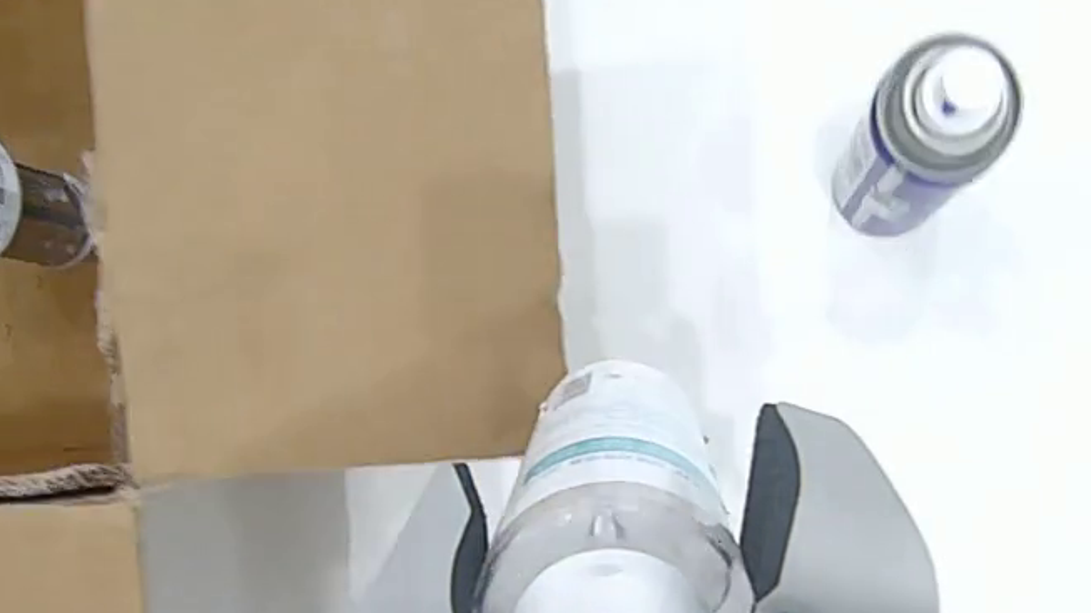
Q: In the OpenGL convention, where the camera looks down the negative z axis, which object has the more negative z value, the white cap @ (966,84) or the small white bottle @ (617,603)?
A: The white cap.
Q: Does a rightward nudge carry the white cap @ (966,84) toward the centre or away from the centre of the image?
A: Away from the centre.
Q: Is the white cap @ (966,84) lost if only the right half of the frame is kept?
A: No.
Q: Towing the white cap @ (966,84) and the small white bottle @ (617,603) away from the lens together, is the white cap @ (966,84) the trailing one?
A: No.
